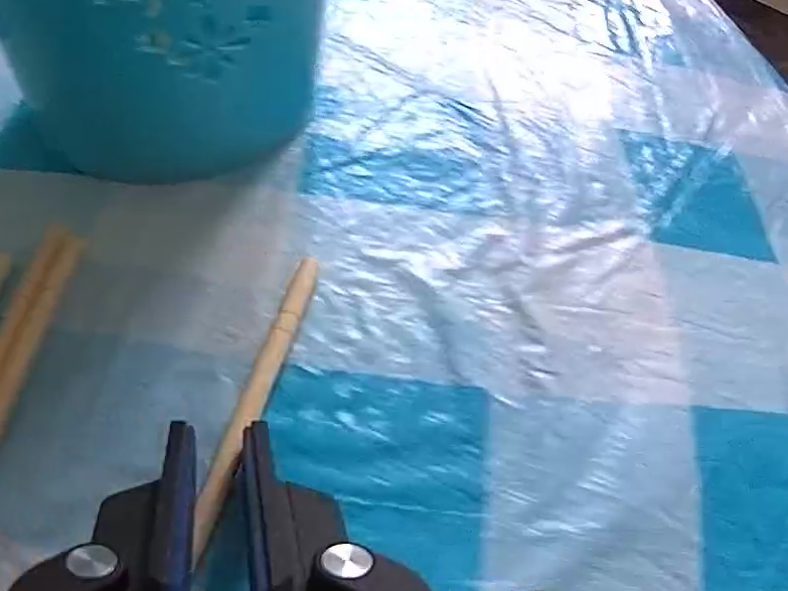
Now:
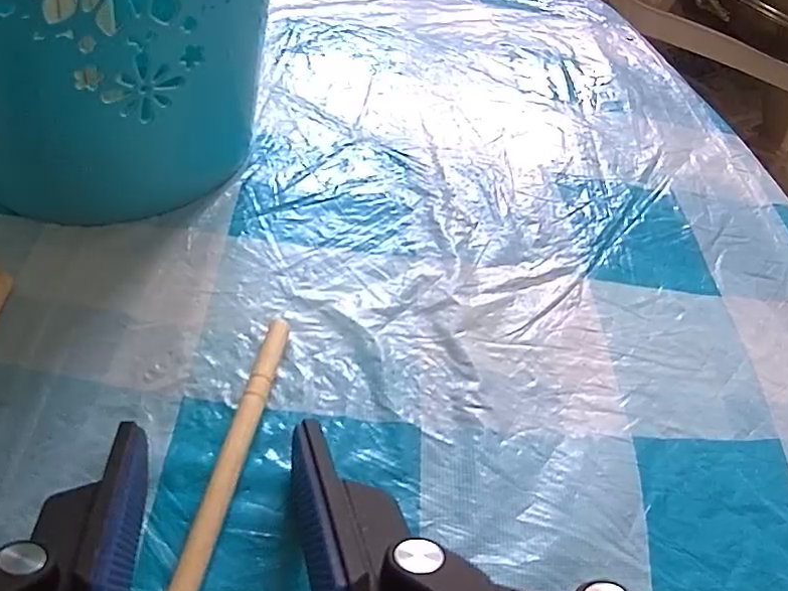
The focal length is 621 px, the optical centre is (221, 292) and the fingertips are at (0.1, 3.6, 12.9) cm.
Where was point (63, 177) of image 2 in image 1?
[129, 136]
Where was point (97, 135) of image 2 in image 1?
[163, 95]
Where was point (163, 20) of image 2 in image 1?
out of view
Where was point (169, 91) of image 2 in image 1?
[236, 50]
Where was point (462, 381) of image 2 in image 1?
[530, 344]
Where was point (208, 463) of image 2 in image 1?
[287, 428]
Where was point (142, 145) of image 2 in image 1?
[209, 104]
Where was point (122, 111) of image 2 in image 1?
[189, 72]
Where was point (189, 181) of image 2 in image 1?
[257, 138]
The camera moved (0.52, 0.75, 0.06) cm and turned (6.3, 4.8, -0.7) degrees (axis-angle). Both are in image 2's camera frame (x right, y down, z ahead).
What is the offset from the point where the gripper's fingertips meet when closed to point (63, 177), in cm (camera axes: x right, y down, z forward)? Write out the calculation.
Same point in image 1: (129, 136)
Lens distortion: small
Corrected for the turn = (129, 136) rotated by (-6.3, -4.8, 0.7) degrees = (79, 204)
Shift in y = 204 - 177 = 27 px
Pixels from centre = 204 - 292 = -88 px
Depth = (focal length * move down - pixels from centre * move ahead) / shift = (621 * 0.75 - (-88) * 0.06) / 27 = (465.75 - (-5.28)) / 27 = 471.03 / 27 = 17.4 cm
Right of the camera ~ -4.6 cm
Down from the camera ~ -3.3 cm
From the fingertips = (right, down, depth) - fingertips = (-4.6, -3.3, 17.4) - (0.1, 3.6, 12.9) = (-4.7, -6.9, 4.5) cm
Would closing now pinch that exact spot? no
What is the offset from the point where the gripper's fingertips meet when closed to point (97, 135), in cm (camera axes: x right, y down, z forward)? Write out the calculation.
Same point in image 1: (163, 95)
Lens distortion: small
Corrected for the turn = (163, 95) rotated by (-6.3, -4.8, 0.7) degrees = (114, 165)
Shift in y = 165 - 135 = 30 px
Pixels from centre = 165 - 292 = -127 px
Depth = (focal length * move down - pixels from centre * move ahead) / shift = (621 * 0.75 - (-127) * 0.06) / 30 = (465.75 - (-7.62)) / 30 = 473.37 / 30 = 15.8 cm
Right of the camera ~ -3.3 cm
Down from the camera ~ -4.2 cm
From the fingertips = (right, down, depth) - fingertips = (-3.3, -4.2, 15.8) - (0.1, 3.6, 12.9) = (-3.4, -7.8, 2.9) cm
Would closing now pinch that exact spot? no
